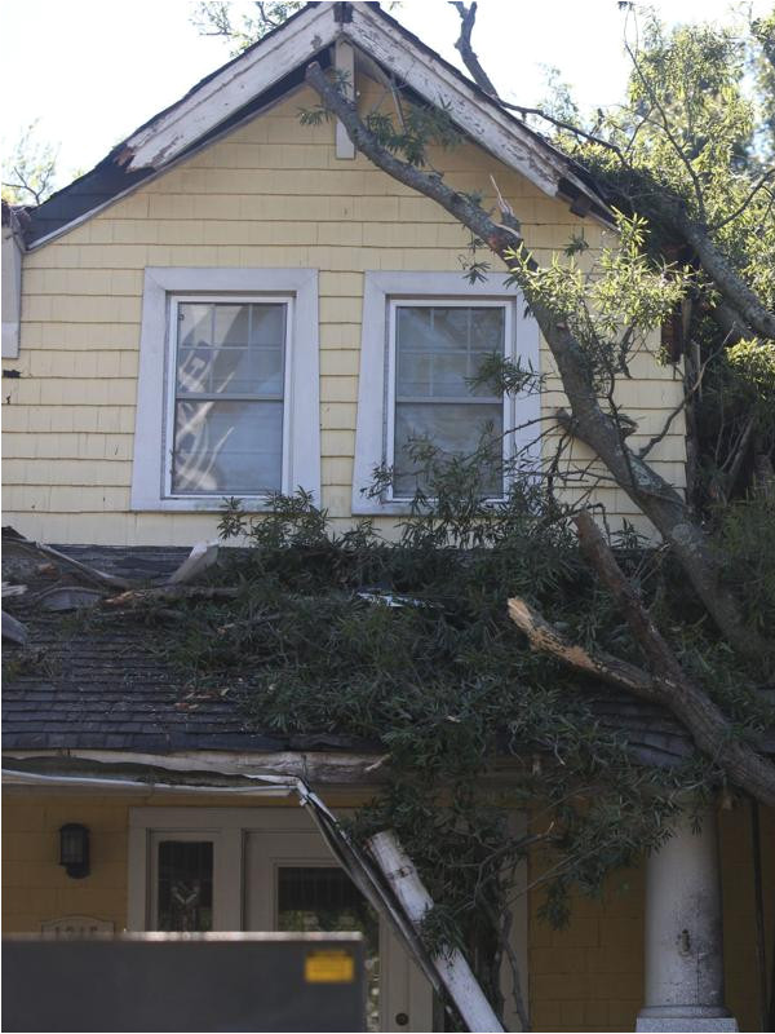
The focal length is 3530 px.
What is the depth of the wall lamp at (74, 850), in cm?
1965.6
